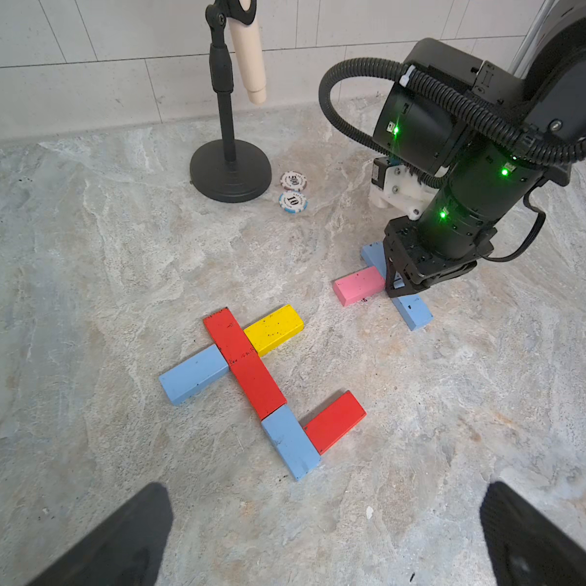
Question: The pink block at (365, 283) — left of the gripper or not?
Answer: no

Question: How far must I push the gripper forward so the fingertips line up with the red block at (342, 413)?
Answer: approx. 18.2 cm

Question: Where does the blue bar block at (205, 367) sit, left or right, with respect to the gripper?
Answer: left

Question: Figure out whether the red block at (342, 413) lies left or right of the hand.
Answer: right

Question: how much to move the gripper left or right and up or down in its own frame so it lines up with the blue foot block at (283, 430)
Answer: left by 4.1 cm, down by 14.9 cm

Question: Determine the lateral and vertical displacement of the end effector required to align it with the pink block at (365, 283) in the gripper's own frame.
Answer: right by 4.6 cm, down by 7.2 cm

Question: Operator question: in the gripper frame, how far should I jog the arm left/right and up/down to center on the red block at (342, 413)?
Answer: right by 1.5 cm, down by 14.8 cm

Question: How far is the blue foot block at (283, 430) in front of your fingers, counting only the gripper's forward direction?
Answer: approx. 16.3 cm

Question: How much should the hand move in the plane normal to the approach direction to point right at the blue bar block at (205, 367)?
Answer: left by 12.0 cm, down by 10.8 cm

